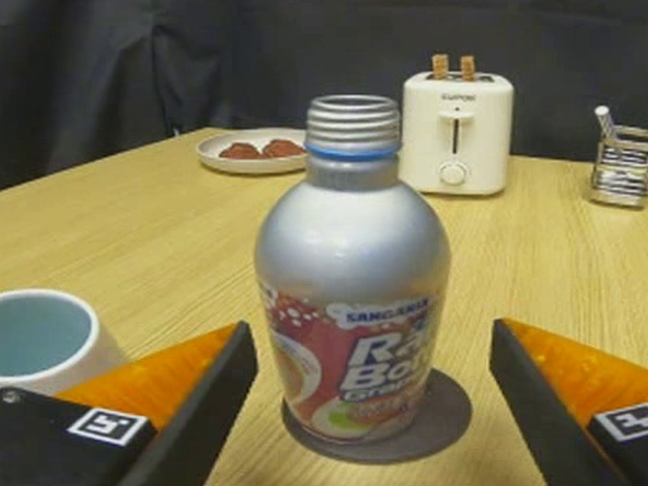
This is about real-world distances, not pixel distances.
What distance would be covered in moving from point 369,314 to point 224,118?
1046 mm

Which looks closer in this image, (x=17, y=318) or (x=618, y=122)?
(x=17, y=318)

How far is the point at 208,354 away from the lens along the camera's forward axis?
0.451 ft

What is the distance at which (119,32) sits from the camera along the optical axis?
3.217ft

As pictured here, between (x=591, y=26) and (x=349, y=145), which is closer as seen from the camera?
(x=349, y=145)

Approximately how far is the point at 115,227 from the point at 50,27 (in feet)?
2.56

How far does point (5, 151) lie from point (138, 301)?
0.86 m

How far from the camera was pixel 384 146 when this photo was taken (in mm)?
145

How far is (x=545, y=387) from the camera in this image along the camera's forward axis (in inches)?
4.14

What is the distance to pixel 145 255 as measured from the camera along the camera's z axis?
1.474ft

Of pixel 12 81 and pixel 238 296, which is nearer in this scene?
pixel 238 296

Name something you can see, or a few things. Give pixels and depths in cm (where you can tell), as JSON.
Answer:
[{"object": "white toaster", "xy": [458, 131], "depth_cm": 56.2}, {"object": "dark round coaster", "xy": [437, 429], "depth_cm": 23.1}, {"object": "wire holder", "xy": [625, 165]}, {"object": "silver bottle", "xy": [351, 281], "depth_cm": 15.1}, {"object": "white cup", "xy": [26, 340], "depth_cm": 18.8}]

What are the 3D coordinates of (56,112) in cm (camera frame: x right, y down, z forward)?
(-68.3, -33.6, 97.5)

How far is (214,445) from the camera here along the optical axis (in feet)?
0.36

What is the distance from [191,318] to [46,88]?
0.95m

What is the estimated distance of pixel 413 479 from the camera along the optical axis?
0.20 m

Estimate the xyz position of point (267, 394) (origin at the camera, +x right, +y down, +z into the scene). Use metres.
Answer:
(-0.036, 0.109, 0.269)

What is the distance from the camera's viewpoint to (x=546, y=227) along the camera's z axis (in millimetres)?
483
